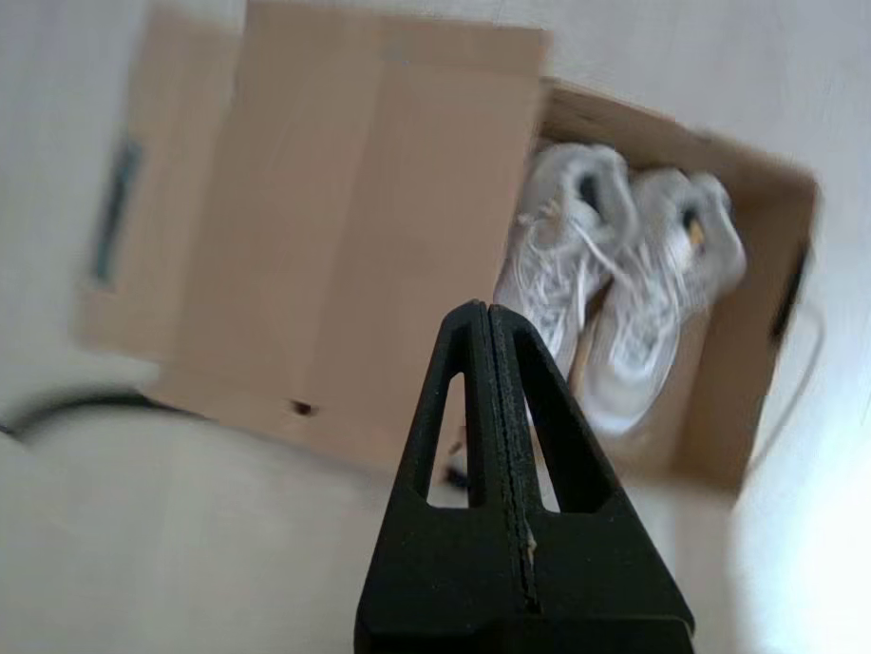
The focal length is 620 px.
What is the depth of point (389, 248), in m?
0.607
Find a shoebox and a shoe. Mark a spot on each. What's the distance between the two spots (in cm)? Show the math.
Shoebox: at (332, 131), depth ≈ 62.4 cm
Shoe: at (683, 262), depth ≈ 62.0 cm
Gap in the image plane ≈ 37.7 cm
Depth gap = 62.4 - 62.0 = 0.4 cm
Straight-line distance = sqrt(gap in the image plane^2 + depth gap^2) = sqrt(37.7^2 + 0.4^2) = 37.7 cm
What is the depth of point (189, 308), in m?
0.651
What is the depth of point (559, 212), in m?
0.617
